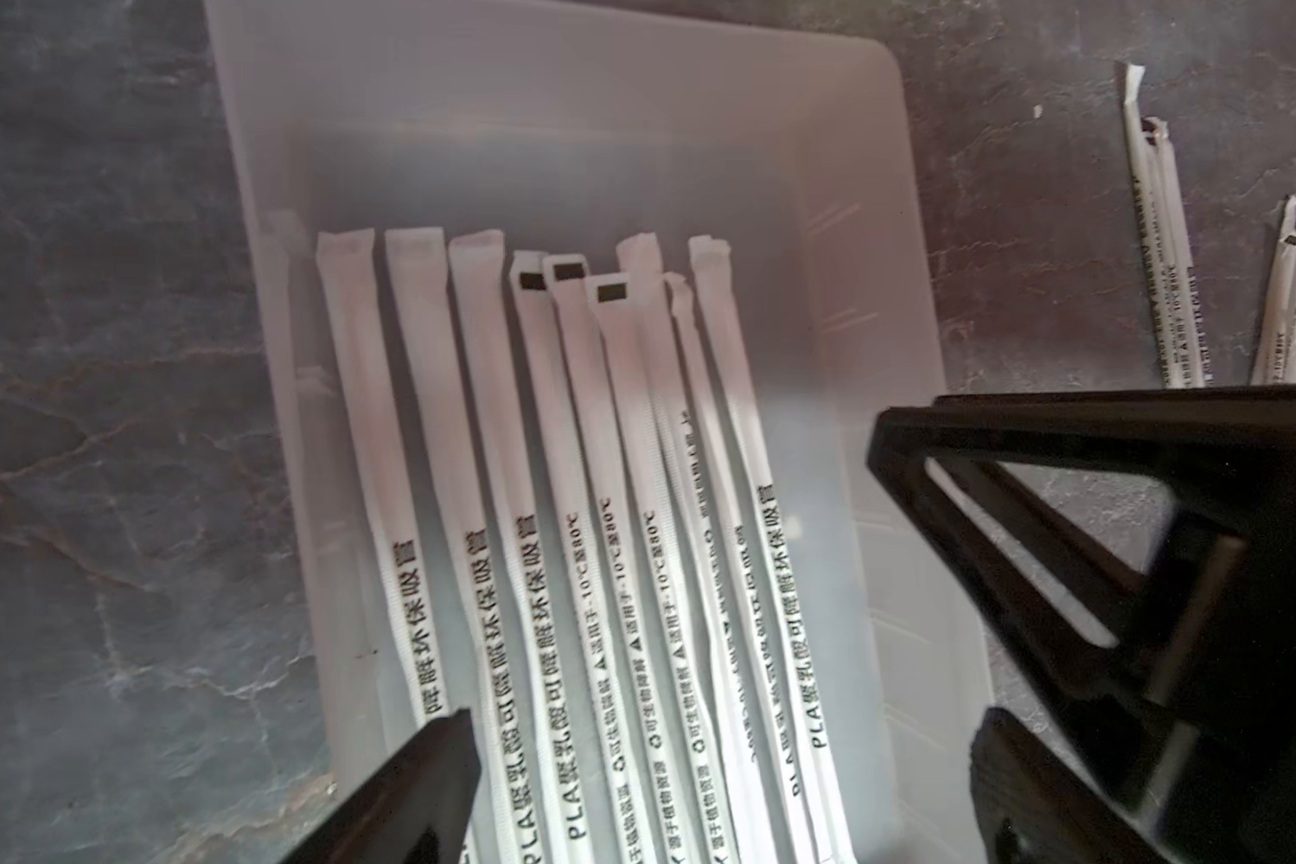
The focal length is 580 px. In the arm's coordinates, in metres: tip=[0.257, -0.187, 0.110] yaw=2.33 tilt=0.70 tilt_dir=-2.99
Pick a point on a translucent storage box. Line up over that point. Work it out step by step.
Translucent storage box: pixel (417, 103)
Where the gripper would land: (584, 610)
Offset right in the picture ≈ -0.053 m
Offset up in the picture ≈ 0.142 m
Picture right, in the arm's axes = (cos(yaw), sin(yaw)) = (cos(2.33), sin(2.33)) = (-0.688, 0.725)
Picture up, in the arm's axes = (-sin(yaw), cos(yaw)) = (-0.725, -0.688)
Move = offset right · picture right + offset up · picture up = -0.053 · (-0.688, 0.725) + 0.142 · (-0.725, -0.688) = (-0.066, -0.136) m
New position = tip + move = (0.257, -0.187) + (-0.066, -0.136) = (0.191, -0.323) m
Distance to move = √((-0.066)² + (-0.136)²) = 0.151 m
Lined up already (within 0.02 m)? 0.151 ≥ 0.02, so no
